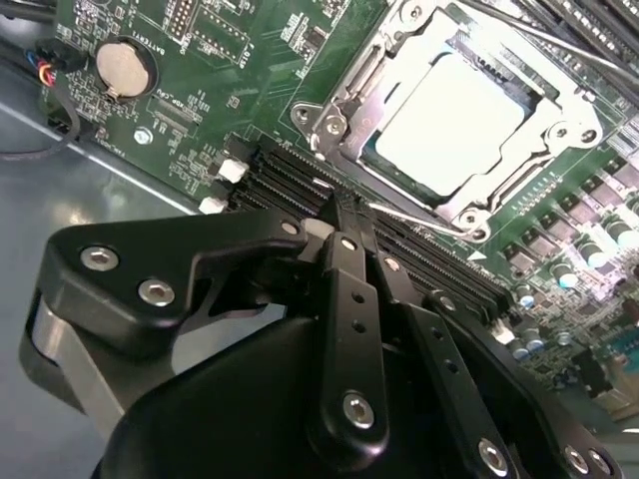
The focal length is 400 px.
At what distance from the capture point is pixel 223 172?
0.154 m

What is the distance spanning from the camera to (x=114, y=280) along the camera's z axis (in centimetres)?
6.7

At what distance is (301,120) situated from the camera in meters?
0.157

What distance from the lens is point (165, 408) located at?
0.056 metres

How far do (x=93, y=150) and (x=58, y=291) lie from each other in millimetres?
128

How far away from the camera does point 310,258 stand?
0.113 meters

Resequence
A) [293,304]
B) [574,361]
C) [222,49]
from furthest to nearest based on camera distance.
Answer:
[574,361] → [222,49] → [293,304]

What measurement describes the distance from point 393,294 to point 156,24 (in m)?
0.128

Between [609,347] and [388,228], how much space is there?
0.140 metres

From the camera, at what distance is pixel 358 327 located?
0.275ft

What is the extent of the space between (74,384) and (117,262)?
0.88 inches

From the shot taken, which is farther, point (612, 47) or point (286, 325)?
point (612, 47)

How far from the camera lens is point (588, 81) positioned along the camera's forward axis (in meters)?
0.138

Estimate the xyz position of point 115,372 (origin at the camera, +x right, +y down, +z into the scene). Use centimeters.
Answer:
(-3.3, 2.2, 6.4)

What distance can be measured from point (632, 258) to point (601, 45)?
99 millimetres

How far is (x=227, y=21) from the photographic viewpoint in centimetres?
14.0

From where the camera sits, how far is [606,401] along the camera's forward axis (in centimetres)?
19.5

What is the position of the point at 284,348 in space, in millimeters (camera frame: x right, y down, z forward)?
(-6, 22, 77)

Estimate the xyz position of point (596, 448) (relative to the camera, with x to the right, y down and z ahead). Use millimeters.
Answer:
(59, 45, 83)

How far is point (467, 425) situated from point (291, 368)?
0.033 m

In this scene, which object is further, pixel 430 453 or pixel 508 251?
pixel 508 251

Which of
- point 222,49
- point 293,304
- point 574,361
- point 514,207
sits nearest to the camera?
point 293,304

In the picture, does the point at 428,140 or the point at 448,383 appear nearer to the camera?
the point at 448,383
